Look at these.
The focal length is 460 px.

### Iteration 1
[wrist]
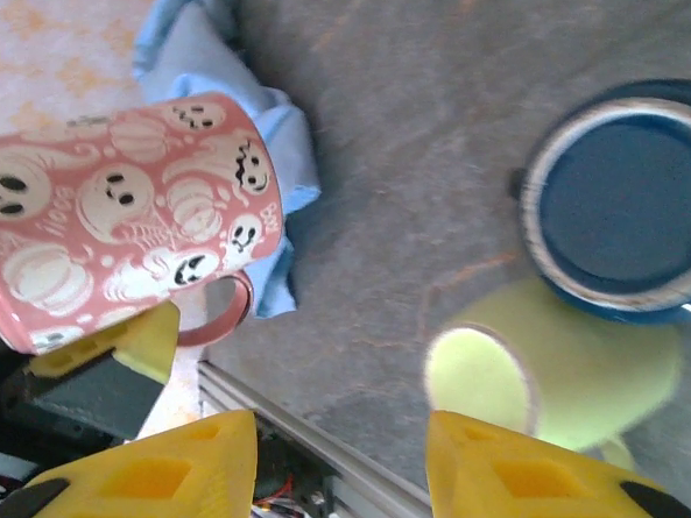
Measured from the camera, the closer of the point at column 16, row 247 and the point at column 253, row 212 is the point at column 16, row 247.
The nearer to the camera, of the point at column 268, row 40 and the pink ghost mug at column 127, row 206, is the pink ghost mug at column 127, row 206.
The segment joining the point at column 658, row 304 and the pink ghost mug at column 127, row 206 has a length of 0.185 m.
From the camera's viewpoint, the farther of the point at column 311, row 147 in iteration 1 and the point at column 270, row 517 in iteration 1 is the point at column 270, row 517 in iteration 1.
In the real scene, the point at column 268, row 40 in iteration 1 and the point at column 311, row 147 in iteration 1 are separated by 0.154 m, point to point.

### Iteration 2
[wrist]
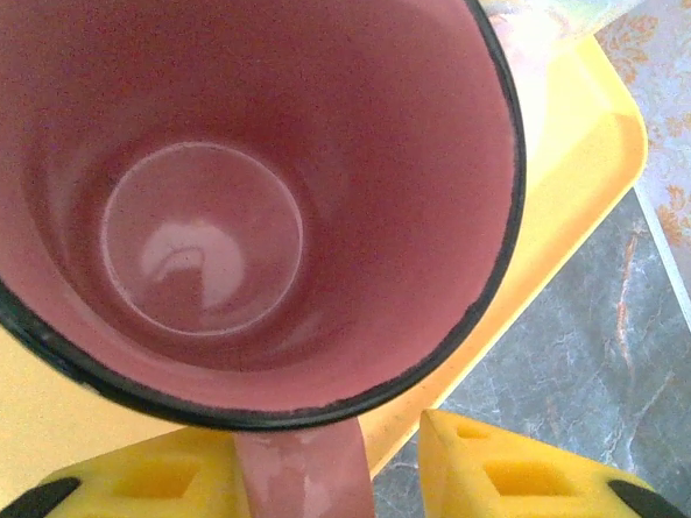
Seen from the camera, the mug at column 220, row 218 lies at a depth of 0.139 m.
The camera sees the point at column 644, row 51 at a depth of 0.317 m.
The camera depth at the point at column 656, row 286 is 0.272 m.

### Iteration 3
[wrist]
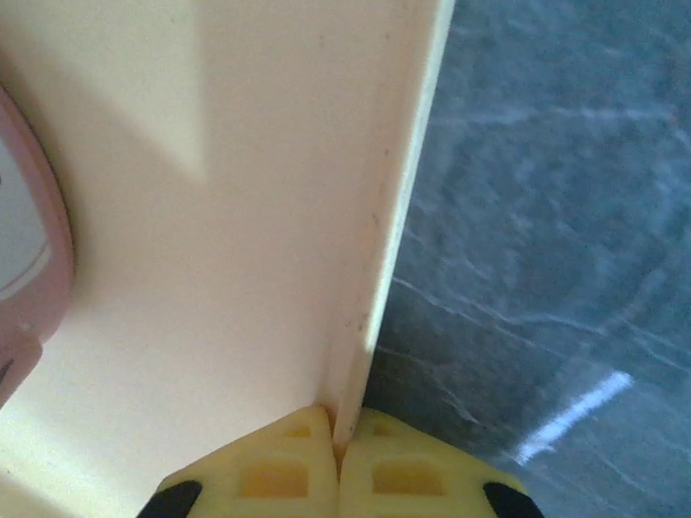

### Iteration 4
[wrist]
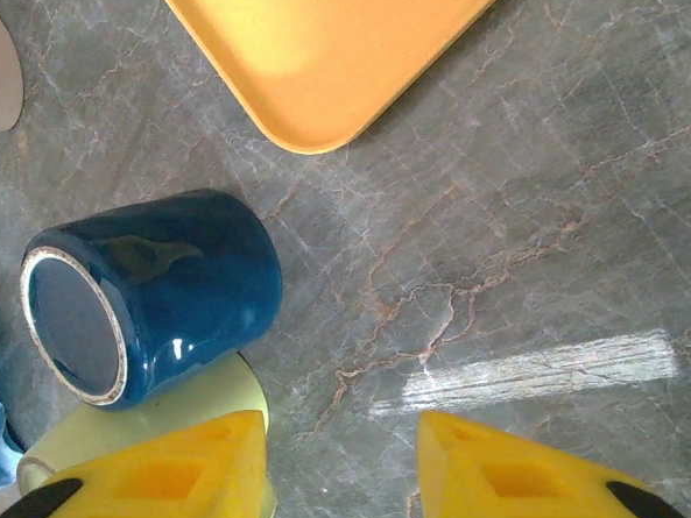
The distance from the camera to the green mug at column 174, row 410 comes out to 0.223 m.
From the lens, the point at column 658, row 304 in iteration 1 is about 0.145 m away.
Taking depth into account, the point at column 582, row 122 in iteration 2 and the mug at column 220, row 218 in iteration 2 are 0.221 m apart.
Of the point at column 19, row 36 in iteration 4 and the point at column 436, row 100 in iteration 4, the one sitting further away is the point at column 19, row 36 in iteration 4.
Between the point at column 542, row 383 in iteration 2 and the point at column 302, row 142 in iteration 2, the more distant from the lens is the point at column 542, row 383 in iteration 2.
